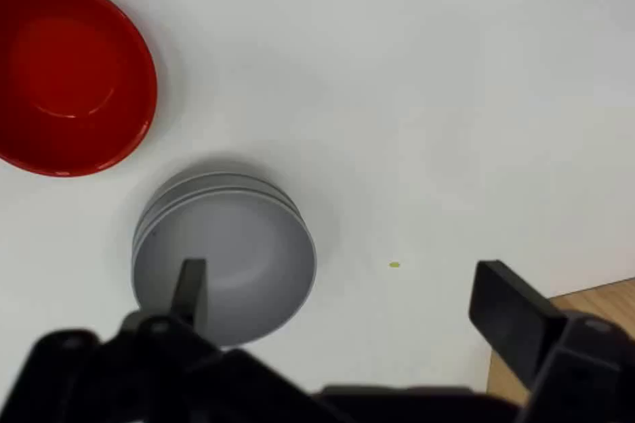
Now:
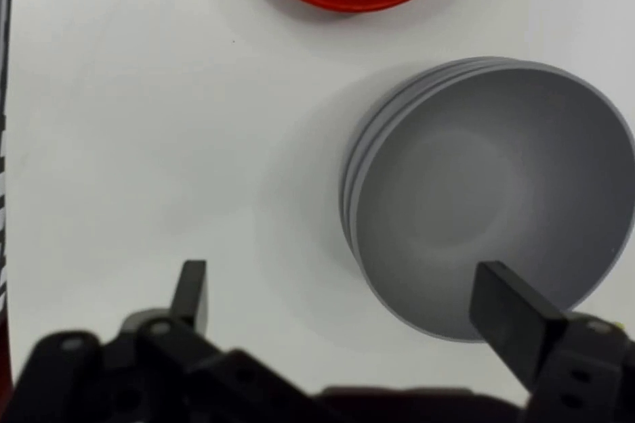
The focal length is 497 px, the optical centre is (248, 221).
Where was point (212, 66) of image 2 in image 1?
[34, 206]
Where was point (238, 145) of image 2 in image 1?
[76, 245]
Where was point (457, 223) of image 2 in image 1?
[238, 254]
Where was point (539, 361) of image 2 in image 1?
on the gripper
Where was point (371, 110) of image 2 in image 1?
[155, 198]
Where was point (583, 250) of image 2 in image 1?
[305, 265]
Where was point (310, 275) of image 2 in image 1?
hidden
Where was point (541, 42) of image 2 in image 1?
[251, 124]
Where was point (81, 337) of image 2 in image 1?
on the gripper
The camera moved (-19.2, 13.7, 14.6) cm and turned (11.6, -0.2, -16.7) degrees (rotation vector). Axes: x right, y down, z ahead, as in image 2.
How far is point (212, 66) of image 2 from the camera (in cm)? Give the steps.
Match in image 1: (34, 206)
Lens distortion: small
Without the rotation = (34, 206) rotated by (-11.6, 0.2, 16.7) degrees = (34, 245)
Parallax in y = 245 - 66 = 179 px
Pixels from centre = 245 - 221 = 24 px
Depth = (focal length · move down - pixels from centre · move ahead) / parallax = (497 · 13.7 - 24 · 14.6) / 179 = (6808.9 - 350.4) / 179 = 6458.5 / 179 = 36.1 cm
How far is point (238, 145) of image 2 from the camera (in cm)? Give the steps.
Match in image 1: (76, 245)
Lens distortion: small
Without the rotation = (76, 245) rotated by (-11.6, 0.2, 16.7) degrees = (60, 295)
Parallax in x = 60 - 238 = -178 px
Pixels from centre = 60 - 248 = -188 px
Depth = (focal length · move right - pixels from centre · move ahead) / parallax = (497 · (-19.2) - (-188) · 14.6) / (-178) = (-9542.4 - (-2744.8)) / (-178) = -6797.6 / (-178) = 38.2 cm
